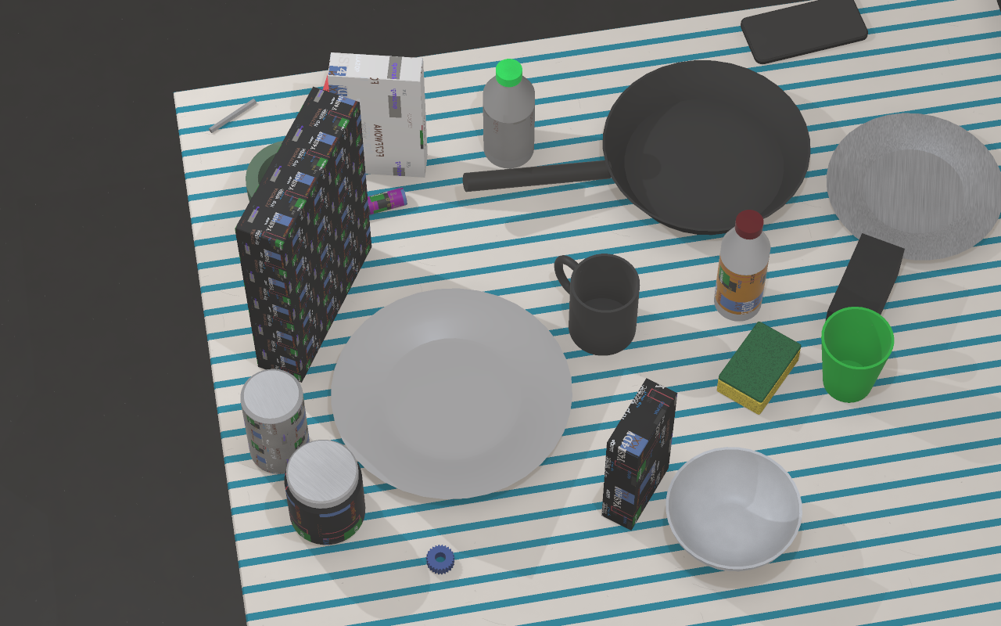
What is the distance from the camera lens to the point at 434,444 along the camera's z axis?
2770mm

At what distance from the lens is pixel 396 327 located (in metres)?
2.836

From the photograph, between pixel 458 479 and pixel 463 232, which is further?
pixel 463 232

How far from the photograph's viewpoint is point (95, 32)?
4225 mm

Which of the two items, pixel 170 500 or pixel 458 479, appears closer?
pixel 458 479

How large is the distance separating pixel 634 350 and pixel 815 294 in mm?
219

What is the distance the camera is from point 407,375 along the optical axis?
2.815 meters

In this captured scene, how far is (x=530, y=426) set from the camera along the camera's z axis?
9.105ft

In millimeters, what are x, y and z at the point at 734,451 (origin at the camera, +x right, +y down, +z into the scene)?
(251, 148, 2715)

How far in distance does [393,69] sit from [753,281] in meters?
0.460

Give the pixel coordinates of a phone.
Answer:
(803, 30)

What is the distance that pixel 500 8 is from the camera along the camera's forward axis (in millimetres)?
4249

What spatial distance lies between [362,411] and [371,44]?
1.532 meters

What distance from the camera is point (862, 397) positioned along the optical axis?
9.165 feet

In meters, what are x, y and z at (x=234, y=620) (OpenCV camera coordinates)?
(-0.386, 0.445, 3.676)

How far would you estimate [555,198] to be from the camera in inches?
115.77

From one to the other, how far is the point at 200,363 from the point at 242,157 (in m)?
0.975

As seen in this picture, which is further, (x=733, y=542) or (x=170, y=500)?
(x=170, y=500)
